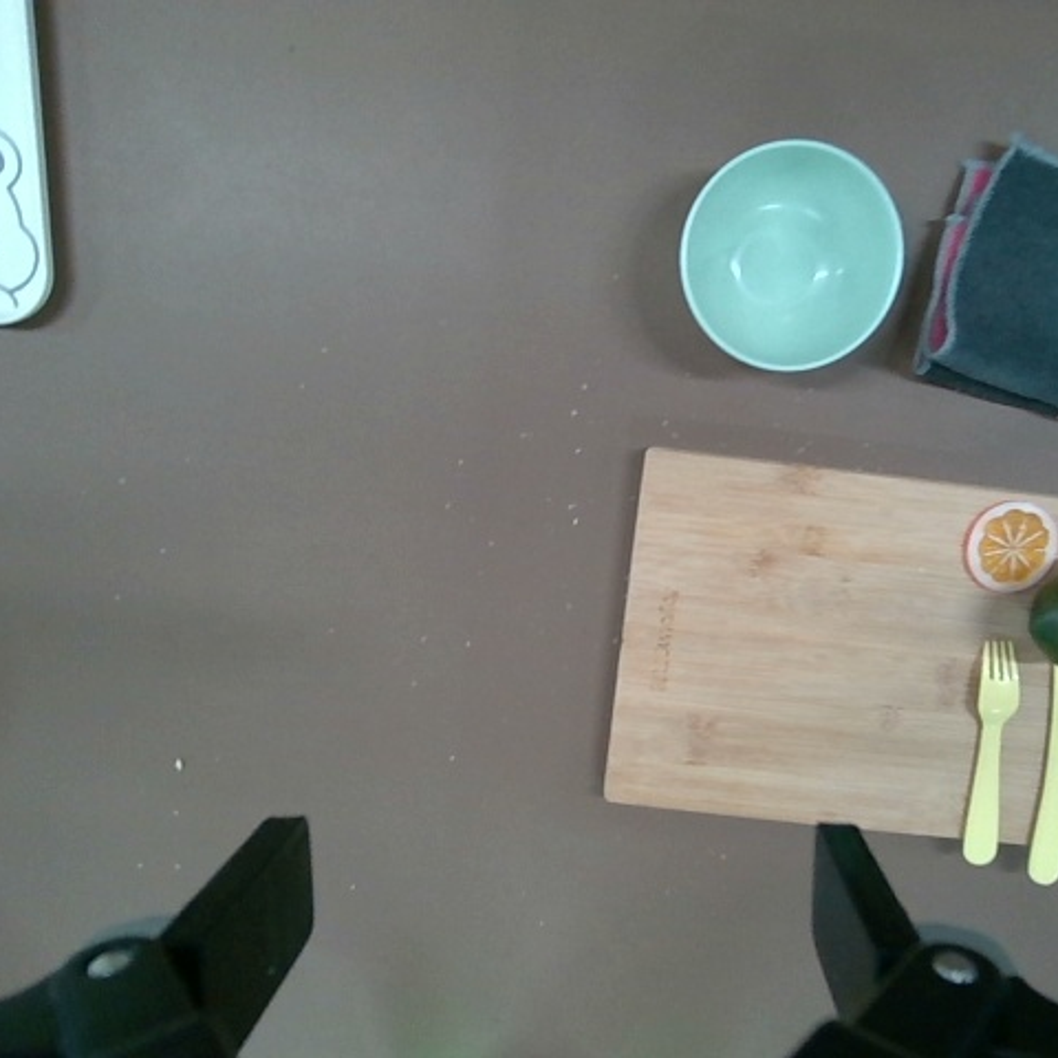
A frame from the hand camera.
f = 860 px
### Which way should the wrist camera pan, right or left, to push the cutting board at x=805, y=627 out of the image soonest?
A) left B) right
A

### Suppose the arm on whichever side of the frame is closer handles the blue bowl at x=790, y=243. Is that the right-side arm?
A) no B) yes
B

